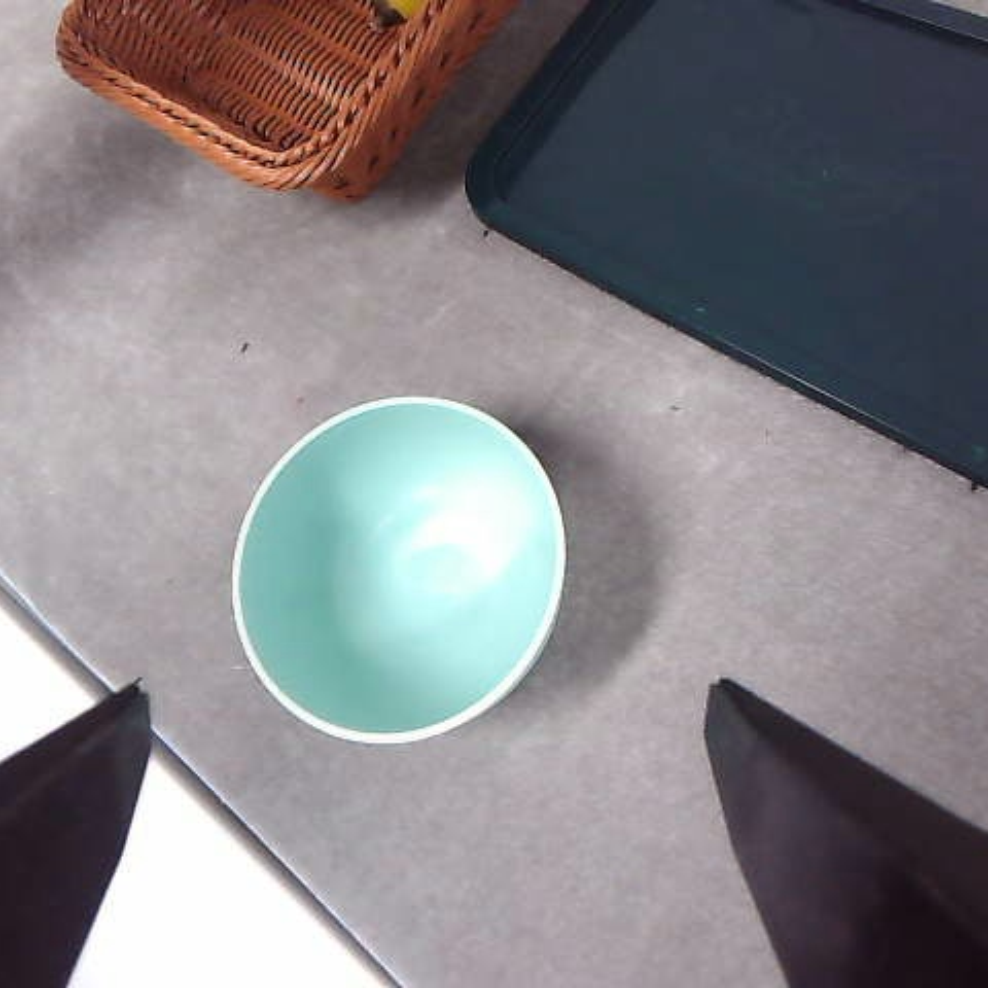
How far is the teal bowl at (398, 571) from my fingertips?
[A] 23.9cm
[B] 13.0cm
[A]
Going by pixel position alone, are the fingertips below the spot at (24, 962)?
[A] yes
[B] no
[B]
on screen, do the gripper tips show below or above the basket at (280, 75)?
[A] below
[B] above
[A]
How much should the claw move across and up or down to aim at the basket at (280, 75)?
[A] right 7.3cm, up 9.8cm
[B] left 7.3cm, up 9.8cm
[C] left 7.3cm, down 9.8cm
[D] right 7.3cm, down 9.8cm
[B]
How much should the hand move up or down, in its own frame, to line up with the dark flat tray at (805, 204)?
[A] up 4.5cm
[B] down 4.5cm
[A]
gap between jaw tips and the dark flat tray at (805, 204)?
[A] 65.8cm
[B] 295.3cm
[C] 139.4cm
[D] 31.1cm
[D]
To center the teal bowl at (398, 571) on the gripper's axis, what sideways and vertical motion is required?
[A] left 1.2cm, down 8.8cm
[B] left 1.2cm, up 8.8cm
[A]
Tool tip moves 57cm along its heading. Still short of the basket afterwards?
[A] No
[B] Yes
[A]
